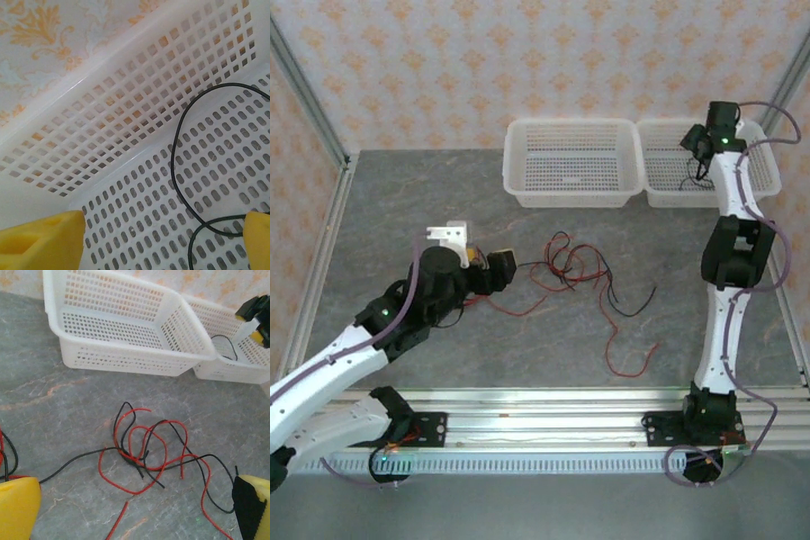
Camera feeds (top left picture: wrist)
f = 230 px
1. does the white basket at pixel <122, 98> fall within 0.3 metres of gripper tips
yes
